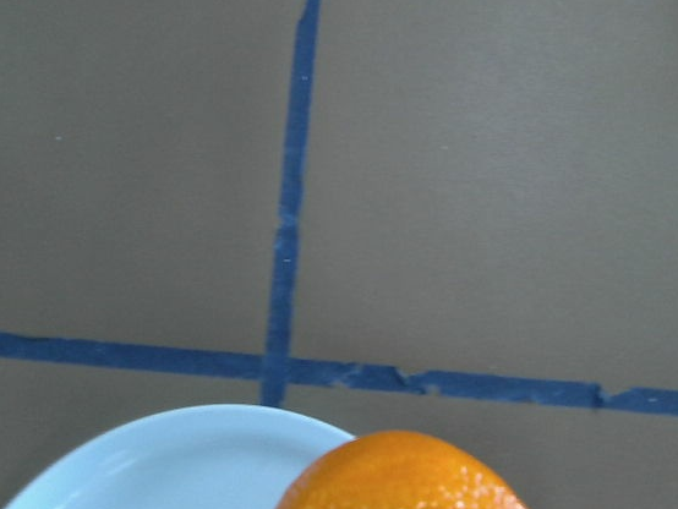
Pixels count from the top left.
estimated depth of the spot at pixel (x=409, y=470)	0.155 metres
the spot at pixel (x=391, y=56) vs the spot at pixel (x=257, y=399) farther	the spot at pixel (x=391, y=56)
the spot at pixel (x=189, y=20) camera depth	0.271 metres
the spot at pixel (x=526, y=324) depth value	0.235 metres
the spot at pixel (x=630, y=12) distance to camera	0.277 metres
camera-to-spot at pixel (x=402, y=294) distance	0.238 metres
